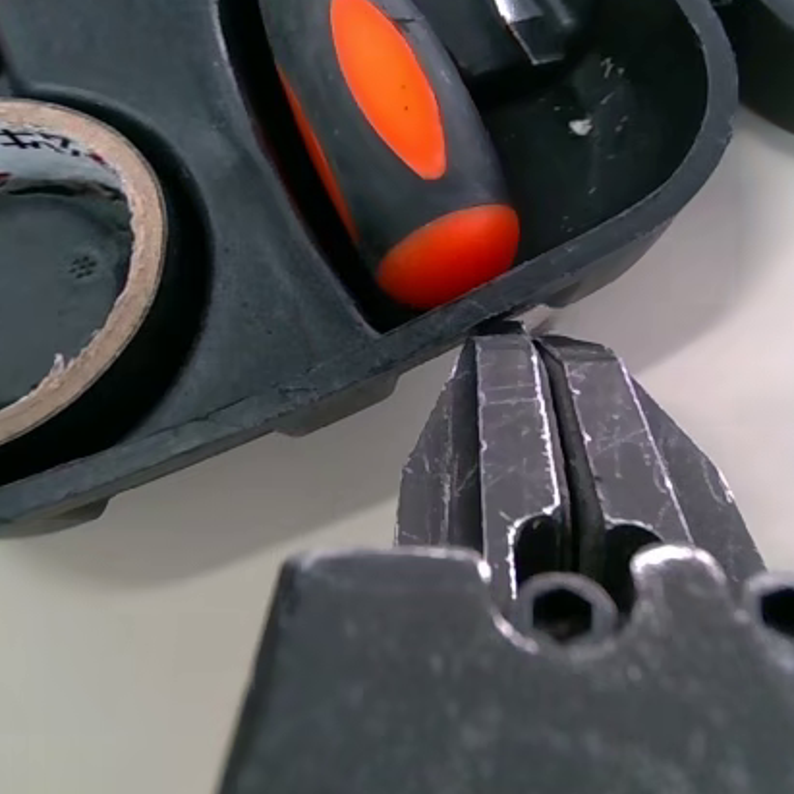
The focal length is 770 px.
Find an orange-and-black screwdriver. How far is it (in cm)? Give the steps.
Position in the image: (395, 136)
Endpoints: (291, 102), (435, 37)
Apparent size = √((435 - 291)² + (102 - 37)²) = 158 px
Actual size ≈ 2.5 cm
Distance from the camera = focal length × actual size / apparent size = 770 × 2.5 / 158 = 12.2 cm
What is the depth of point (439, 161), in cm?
11.7
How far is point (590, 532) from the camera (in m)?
0.065
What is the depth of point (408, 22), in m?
0.122
